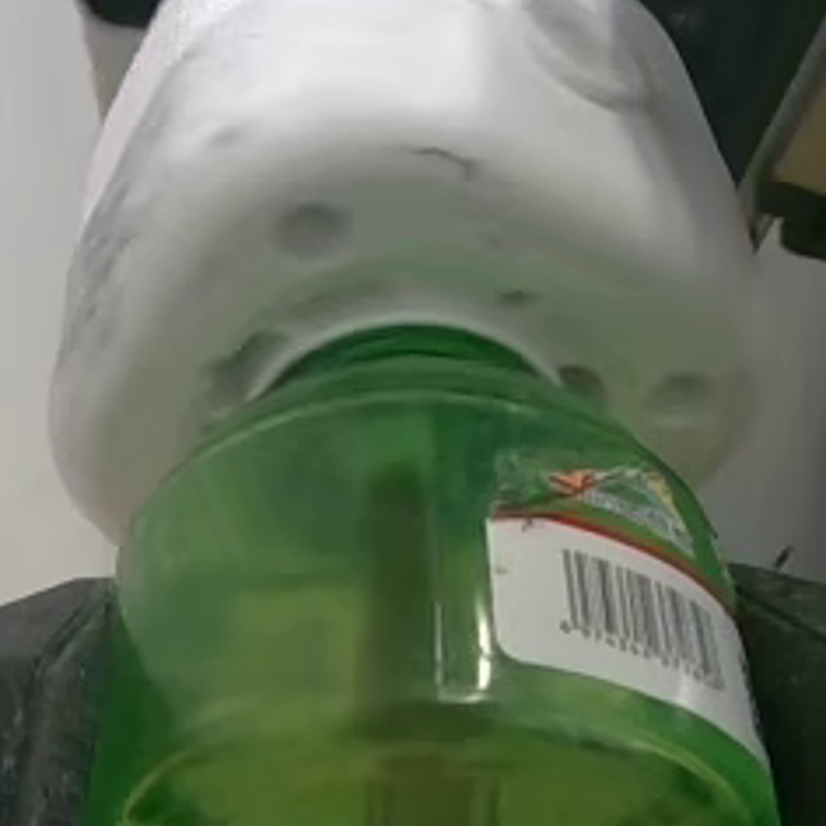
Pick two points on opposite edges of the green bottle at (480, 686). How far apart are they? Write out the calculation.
Real span ≈ 3.7 cm
Edge pixels: (106, 686), (747, 686)
Span in the image = 747 − 106 = 641 px
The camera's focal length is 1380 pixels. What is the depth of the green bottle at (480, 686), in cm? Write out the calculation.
Depth = focal length × real span ÷ span in the image = 1380 × 3.7 ÷ 641 = 8.0 cm
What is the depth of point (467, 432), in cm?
8.5
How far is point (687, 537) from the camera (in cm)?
8.6
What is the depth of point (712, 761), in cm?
7.3
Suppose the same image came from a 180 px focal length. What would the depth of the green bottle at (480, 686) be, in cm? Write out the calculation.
Depth = focal length × real span ÷ span in the image = 180 × 3.7 ÷ 641 = 1.0 cm
